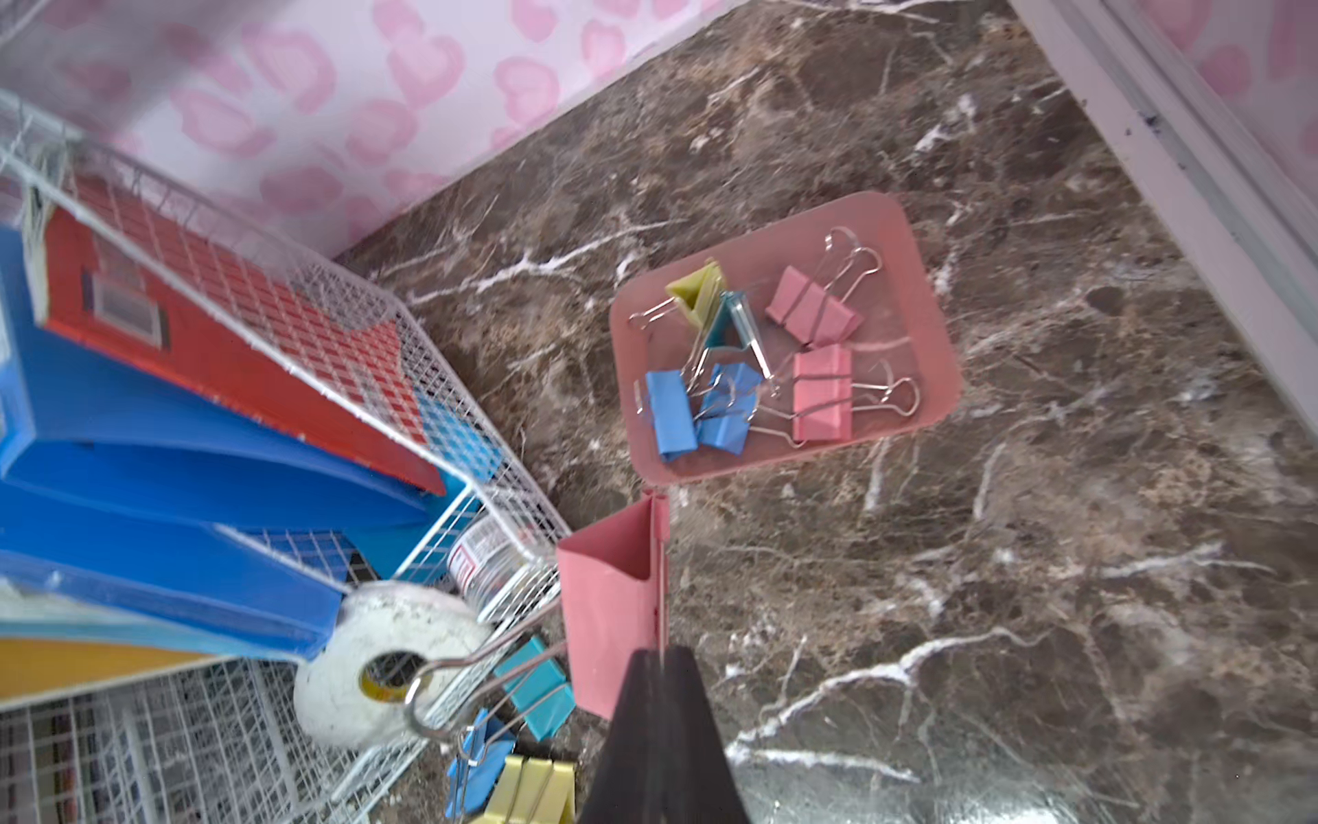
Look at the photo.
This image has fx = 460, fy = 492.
Q: Look at the blue clip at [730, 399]: is the tape roll to its left or its right in the photo?
A: left
Q: To place the tape roll at the blue clip, would a person move it down or up in the picture?
A: up
Q: Would the blue clip be too wide for fingers opened to 70 mm?
A: no
